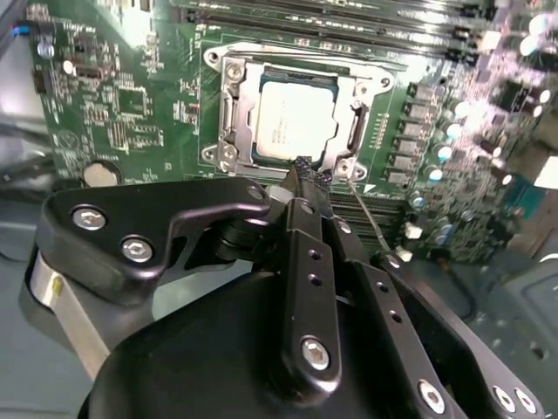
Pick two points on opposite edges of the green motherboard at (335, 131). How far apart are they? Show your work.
Real span ≈ 28.8 cm
Opposite edges: (49, 131), (533, 131)
Span in the image = 533 - 49 = 484 px
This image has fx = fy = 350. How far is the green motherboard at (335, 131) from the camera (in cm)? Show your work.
Distance from the camera = focal length * real span / span in the image = 350 * 28.8 / 484 = 20.8 cm
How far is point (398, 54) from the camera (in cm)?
18.1
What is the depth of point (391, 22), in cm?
17.3
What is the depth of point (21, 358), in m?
0.156
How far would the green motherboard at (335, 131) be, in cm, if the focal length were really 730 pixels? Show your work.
Distance from the camera = focal length * real span / span in the image = 730 * 28.8 / 484 = 43.4 cm
